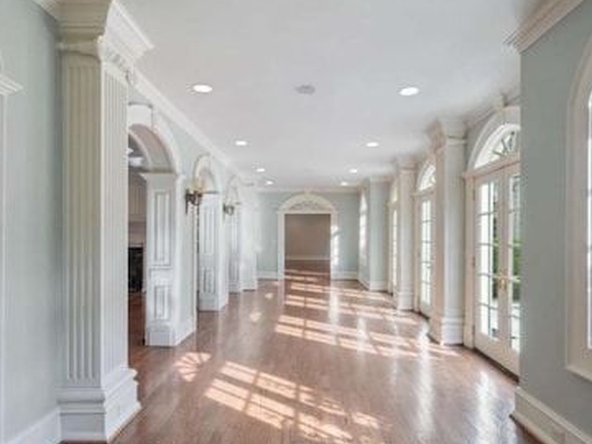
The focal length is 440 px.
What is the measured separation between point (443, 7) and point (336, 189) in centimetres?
991

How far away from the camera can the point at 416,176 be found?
7.89 metres

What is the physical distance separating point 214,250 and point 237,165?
204cm

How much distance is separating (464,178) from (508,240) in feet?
4.10

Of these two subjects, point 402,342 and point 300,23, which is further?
point 402,342

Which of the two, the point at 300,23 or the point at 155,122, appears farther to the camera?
the point at 155,122

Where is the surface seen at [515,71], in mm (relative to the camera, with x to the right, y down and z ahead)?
(1909, -1299, 3813)

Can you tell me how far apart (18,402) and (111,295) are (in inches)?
31.2

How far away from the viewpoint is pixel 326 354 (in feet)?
16.3

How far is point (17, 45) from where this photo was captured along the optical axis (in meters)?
2.48

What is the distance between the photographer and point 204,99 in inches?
184

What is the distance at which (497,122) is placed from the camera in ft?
14.7

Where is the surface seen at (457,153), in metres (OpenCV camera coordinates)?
(2.02, -0.84, 5.44)

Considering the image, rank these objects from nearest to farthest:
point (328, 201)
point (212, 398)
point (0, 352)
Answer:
point (0, 352), point (212, 398), point (328, 201)

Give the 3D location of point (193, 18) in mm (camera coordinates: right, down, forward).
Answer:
(-675, -1335, 2952)

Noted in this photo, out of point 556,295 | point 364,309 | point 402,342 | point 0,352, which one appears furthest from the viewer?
point 364,309

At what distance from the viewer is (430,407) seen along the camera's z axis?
3398 millimetres

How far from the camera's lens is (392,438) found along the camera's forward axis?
113 inches

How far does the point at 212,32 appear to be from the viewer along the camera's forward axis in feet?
10.3

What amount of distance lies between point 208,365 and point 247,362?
413mm

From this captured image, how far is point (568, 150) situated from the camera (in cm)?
259

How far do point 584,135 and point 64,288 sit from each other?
128 inches

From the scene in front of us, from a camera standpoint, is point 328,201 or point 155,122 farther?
point 328,201
